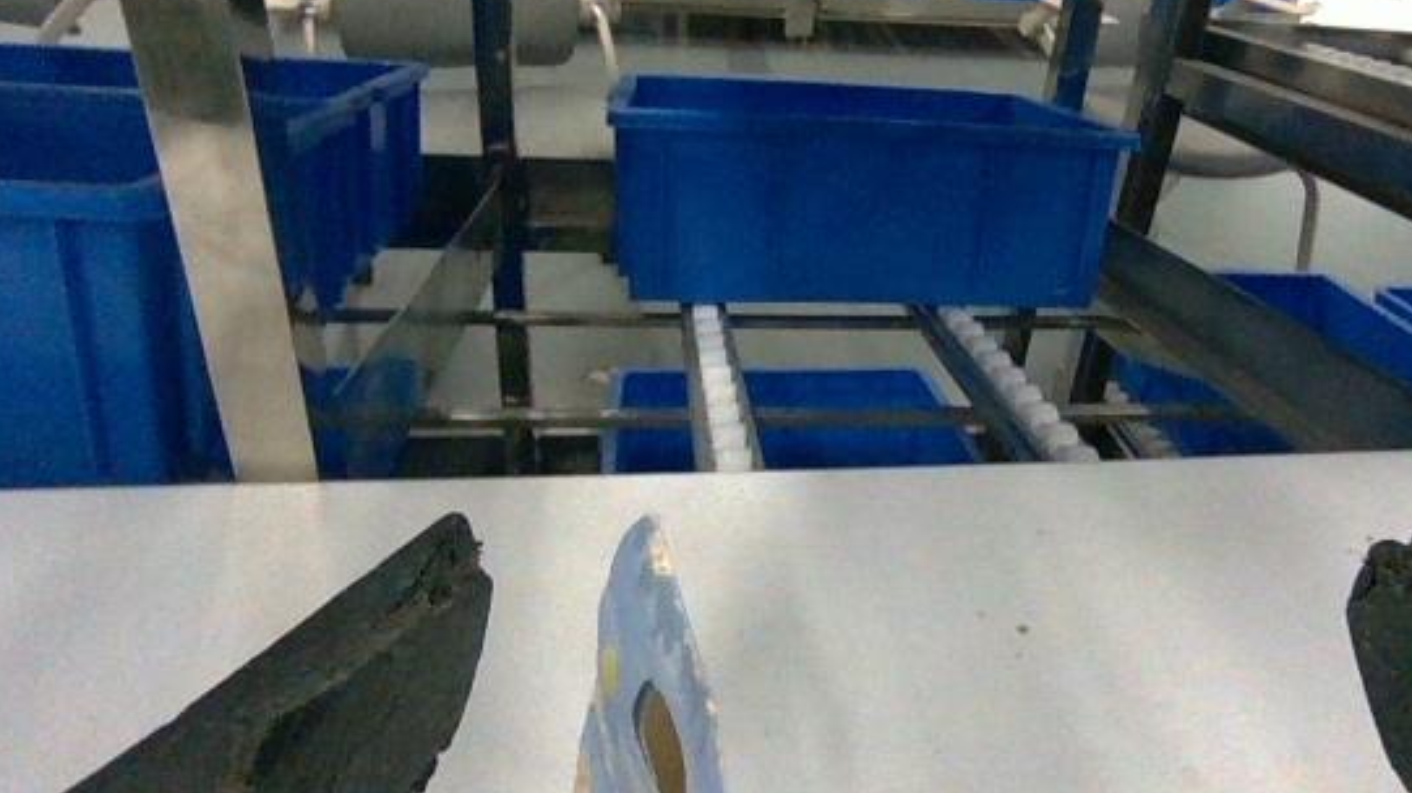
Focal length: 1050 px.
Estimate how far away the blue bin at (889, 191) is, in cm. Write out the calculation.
Physical size ≈ 44.9 cm
Opposite edges: (616, 188), (1109, 195)
Apparent size = √((1109 - 616)² + (195 - 188)²) = 493 px
Distance = focal length · physical size / apparent size = 1050 · 44.9 / 493 = 95.6 cm
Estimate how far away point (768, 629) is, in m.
0.44
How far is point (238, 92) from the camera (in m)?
0.40
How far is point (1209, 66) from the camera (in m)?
1.11
